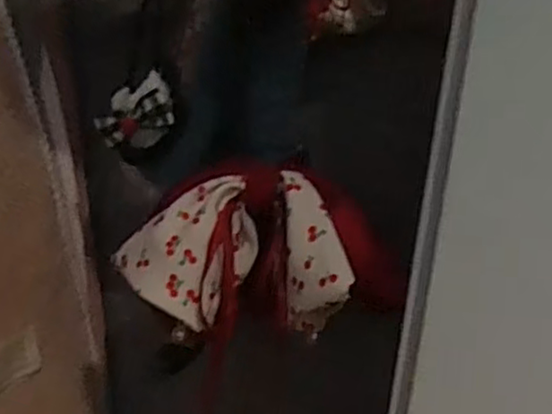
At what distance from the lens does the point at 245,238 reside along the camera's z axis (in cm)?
40.0

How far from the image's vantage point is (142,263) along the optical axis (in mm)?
374

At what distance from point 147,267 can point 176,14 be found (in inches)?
6.45

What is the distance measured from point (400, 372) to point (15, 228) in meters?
0.290

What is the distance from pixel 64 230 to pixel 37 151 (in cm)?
6.1

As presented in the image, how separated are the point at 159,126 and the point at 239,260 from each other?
9.9 cm

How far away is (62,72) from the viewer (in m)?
0.541

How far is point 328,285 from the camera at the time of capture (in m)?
0.331

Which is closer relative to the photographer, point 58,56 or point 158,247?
point 158,247

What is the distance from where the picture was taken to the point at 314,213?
0.354 m

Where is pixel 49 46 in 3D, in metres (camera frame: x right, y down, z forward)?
(-0.173, -0.123, 0.530)

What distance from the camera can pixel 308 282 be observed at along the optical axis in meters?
0.339

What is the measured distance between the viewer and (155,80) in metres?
0.429

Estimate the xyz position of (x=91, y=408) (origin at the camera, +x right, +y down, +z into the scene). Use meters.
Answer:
(-0.141, 0.154, 0.532)

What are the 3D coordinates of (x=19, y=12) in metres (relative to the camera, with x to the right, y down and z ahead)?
(-0.186, -0.141, 0.504)

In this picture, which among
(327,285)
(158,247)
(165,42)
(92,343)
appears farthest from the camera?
(92,343)

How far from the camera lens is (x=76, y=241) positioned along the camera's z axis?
1.735 feet

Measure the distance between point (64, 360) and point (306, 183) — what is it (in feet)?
0.818

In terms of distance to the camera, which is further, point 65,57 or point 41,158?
point 65,57

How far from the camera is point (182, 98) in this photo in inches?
17.07

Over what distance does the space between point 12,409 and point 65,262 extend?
10.8cm

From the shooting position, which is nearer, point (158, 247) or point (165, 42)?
point (158, 247)

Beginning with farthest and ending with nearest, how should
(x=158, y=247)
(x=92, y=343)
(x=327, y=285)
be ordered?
(x=92, y=343) → (x=158, y=247) → (x=327, y=285)
